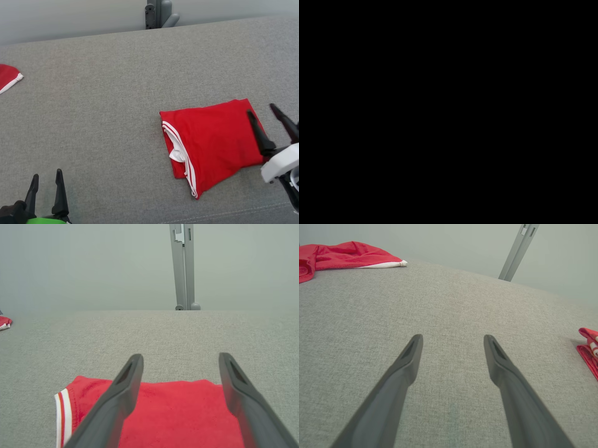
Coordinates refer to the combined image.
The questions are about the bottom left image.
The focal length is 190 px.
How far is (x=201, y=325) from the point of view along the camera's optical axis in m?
0.38

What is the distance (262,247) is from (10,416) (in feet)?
2.31

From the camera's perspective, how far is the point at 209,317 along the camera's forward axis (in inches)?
15.81

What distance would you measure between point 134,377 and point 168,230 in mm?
598

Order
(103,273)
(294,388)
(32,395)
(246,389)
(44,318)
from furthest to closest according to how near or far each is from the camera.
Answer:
(103,273), (44,318), (32,395), (294,388), (246,389)

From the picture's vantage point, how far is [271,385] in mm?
238

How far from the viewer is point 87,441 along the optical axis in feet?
0.20

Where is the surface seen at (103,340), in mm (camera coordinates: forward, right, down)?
(388, -90, 9)

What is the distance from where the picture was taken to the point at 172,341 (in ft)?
1.14

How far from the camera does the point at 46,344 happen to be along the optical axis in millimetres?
413

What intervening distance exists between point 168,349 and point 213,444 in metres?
0.17

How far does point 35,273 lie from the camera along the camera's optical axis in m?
0.81

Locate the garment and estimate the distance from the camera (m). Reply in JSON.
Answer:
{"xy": [178, 421], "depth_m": 0.209}

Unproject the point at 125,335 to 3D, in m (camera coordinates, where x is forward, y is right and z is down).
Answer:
(0.389, -0.048, 0.000)

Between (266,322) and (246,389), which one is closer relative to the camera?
(246,389)

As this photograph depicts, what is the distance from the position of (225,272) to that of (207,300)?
116mm

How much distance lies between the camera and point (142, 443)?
0.648ft

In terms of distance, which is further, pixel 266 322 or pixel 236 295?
pixel 236 295
